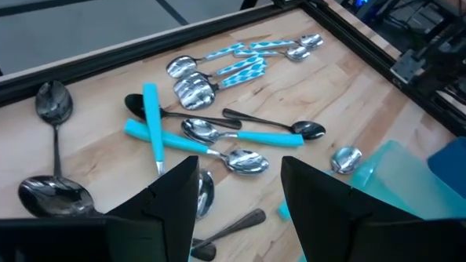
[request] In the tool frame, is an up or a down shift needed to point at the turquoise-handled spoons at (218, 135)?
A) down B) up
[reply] A
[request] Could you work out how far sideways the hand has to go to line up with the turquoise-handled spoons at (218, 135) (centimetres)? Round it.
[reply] 1 centimeter left.
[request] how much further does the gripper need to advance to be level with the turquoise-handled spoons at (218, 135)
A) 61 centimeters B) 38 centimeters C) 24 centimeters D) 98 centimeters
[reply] C
